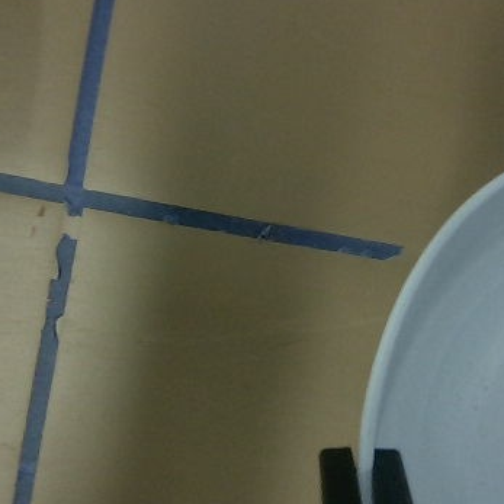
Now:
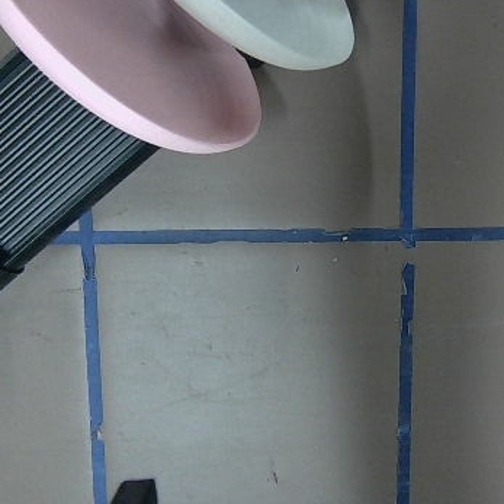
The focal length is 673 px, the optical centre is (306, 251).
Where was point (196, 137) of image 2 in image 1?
out of view
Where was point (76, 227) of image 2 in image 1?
out of view
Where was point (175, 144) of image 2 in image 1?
out of view
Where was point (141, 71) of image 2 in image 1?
out of view
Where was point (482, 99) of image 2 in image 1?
[205, 32]
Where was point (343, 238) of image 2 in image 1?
out of view
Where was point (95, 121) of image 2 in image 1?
out of view
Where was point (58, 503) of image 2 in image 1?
out of view
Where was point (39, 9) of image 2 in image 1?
out of view
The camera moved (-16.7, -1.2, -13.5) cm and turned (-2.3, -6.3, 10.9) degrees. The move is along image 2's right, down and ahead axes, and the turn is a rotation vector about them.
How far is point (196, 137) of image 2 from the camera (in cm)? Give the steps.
Match in image 1: out of view, so can't triangulate
Depth by eye ≈ 35.2 cm
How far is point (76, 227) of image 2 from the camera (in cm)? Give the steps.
Match in image 1: out of view, so can't triangulate
Depth by eye ≈ 49.8 cm
